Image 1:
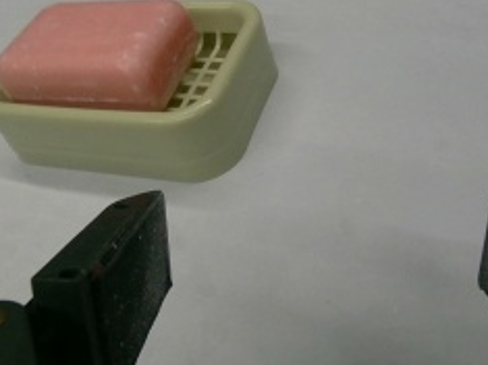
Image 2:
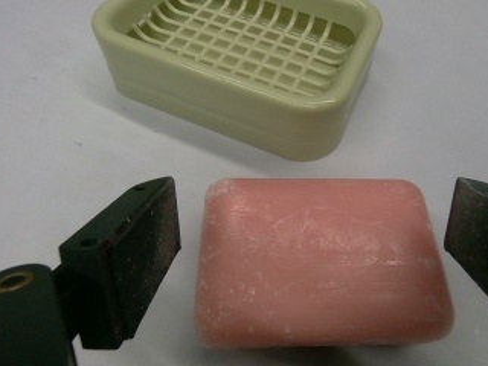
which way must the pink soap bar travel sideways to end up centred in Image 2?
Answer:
left
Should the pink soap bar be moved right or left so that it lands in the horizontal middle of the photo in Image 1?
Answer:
right
